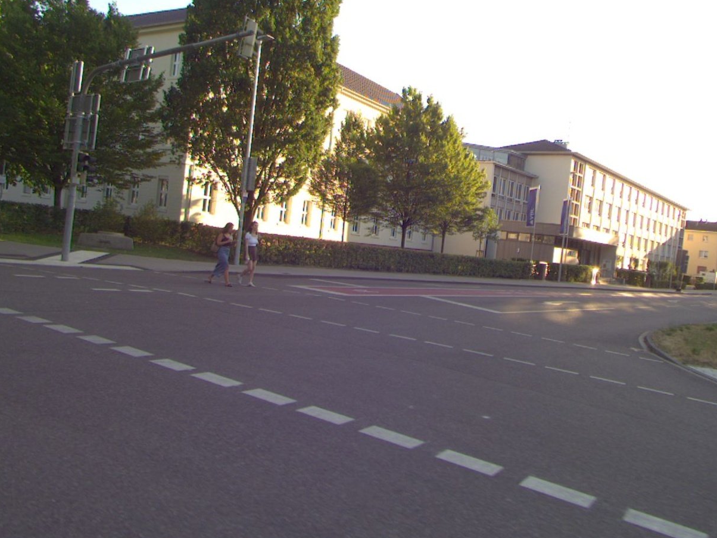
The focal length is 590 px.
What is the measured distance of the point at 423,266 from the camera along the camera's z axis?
3307 cm

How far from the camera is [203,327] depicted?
9.14 metres

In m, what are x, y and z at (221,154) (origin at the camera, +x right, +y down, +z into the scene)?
(-5.92, -4.82, 26.28)

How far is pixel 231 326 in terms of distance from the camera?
31.5ft

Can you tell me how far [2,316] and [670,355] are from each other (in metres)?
12.6

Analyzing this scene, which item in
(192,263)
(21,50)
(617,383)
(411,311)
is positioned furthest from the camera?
(21,50)

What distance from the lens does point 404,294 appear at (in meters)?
19.4

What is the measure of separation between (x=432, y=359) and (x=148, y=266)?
13.4 meters

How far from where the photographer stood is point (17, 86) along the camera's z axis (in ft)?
81.4

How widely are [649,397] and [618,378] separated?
4.04 ft

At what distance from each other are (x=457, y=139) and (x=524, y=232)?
1856cm

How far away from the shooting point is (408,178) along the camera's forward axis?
127ft

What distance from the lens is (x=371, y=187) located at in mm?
34839

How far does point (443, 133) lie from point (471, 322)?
26.4 m

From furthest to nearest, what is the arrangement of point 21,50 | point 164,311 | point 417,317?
point 21,50, point 417,317, point 164,311

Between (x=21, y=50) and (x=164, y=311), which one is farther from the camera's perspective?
(x=21, y=50)

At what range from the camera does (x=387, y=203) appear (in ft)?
124

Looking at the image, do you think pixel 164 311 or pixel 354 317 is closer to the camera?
pixel 164 311

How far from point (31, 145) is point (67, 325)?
20619 mm

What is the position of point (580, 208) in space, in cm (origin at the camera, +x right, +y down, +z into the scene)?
(2668, -696, 6812)

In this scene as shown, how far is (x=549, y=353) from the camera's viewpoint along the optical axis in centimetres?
1099

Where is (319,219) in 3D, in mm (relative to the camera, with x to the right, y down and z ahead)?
(-3120, -3971, 49174)

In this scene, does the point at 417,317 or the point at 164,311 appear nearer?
the point at 164,311
